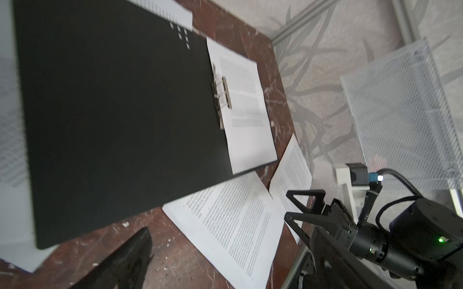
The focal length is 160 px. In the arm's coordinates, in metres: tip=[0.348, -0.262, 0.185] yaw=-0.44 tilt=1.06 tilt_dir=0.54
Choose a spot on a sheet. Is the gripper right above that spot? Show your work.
Sheet: at (227, 218)
Where the gripper would land: (133, 221)
Gap right in the image ≈ 0.169 m
Gap up in the image ≈ -0.004 m
Image right, in the arm's axes = (cos(yaw), sin(yaw)) = (cos(-0.44), sin(-0.44)) = (0.905, -0.426)
Image up, in the arm's axes = (-sin(yaw), cos(yaw)) = (0.426, 0.905)
Move = gap right × image right + gap up × image up = 0.169 × (0.905, -0.426) + (-0.004) × (0.426, 0.905) = (0.151, -0.076) m
New position = tip + move = (0.348, -0.262) + (0.151, -0.076) = (0.499, -0.338) m
Length of the move = √(0.151² + (-0.076)²) = 0.169 m
Lined up (within 0.02 m)? 0.169 ≥ 0.02, so no
